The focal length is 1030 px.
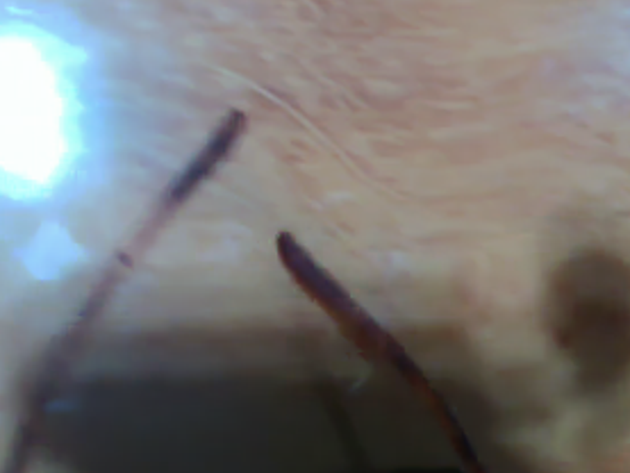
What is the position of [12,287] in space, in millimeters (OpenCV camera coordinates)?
(-60, 10, 200)

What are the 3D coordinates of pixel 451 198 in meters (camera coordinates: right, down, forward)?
(0.029, -0.008, 0.222)

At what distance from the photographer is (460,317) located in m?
0.223

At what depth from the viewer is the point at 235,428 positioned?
21.1 cm

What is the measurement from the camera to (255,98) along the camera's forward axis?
0.212 metres

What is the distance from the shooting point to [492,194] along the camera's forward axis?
22.5 centimetres

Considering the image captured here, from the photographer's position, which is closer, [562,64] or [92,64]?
[92,64]

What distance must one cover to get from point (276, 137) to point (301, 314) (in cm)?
3.7

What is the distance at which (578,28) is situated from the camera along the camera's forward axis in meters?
0.229

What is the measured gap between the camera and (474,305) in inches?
8.80

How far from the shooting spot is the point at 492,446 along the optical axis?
22.5 centimetres

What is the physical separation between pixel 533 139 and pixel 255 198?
6.3 cm

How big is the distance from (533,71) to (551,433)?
0.259 ft

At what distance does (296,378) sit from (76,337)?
0.046 metres

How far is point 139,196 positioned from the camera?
206 mm

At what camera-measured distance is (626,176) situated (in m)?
0.232

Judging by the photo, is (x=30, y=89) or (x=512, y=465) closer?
(x=30, y=89)

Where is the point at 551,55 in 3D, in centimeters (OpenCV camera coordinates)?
(5.1, -3.9, 22.8)

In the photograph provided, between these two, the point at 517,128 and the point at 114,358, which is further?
the point at 517,128

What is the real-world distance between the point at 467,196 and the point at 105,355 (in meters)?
0.084
